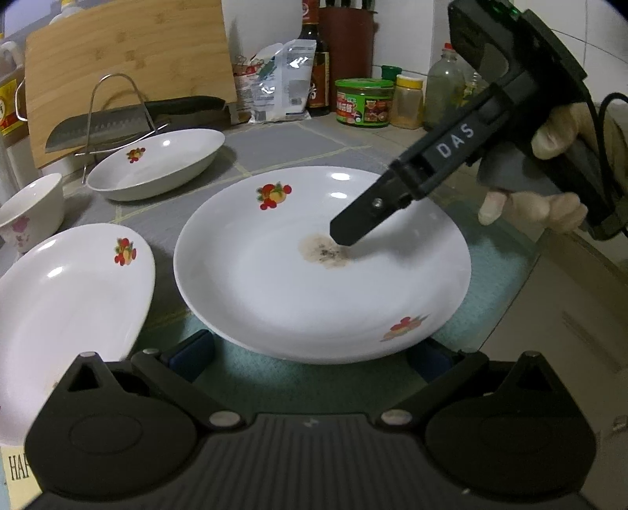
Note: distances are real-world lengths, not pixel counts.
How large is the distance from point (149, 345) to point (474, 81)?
612mm

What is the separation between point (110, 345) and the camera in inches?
5.40

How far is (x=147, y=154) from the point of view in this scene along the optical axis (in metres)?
0.346

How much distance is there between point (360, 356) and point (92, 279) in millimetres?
196

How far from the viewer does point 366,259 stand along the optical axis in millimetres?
193

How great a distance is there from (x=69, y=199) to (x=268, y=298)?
1.147 feet

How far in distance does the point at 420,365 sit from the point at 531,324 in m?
0.108

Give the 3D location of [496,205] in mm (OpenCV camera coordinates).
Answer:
(114, -35, 152)

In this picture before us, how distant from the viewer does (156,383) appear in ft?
0.235

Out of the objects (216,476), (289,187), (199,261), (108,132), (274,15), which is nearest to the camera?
(216,476)

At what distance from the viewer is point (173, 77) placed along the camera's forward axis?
351mm

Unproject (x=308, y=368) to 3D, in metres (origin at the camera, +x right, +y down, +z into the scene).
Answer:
(-0.001, 0.053, 0.141)

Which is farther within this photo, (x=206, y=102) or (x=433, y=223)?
(x=206, y=102)

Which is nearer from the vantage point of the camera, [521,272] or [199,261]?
[199,261]

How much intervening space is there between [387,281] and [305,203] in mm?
99

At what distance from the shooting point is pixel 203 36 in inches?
13.68

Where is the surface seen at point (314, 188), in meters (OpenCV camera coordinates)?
(0.003, -0.062, 0.239)

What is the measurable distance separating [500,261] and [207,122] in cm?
49.9

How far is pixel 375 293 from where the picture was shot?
6.71 inches

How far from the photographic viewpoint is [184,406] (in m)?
0.063

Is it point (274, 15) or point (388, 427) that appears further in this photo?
point (274, 15)

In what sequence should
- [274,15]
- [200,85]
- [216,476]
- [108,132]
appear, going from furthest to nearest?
[274,15]
[200,85]
[108,132]
[216,476]

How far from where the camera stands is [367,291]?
172 mm
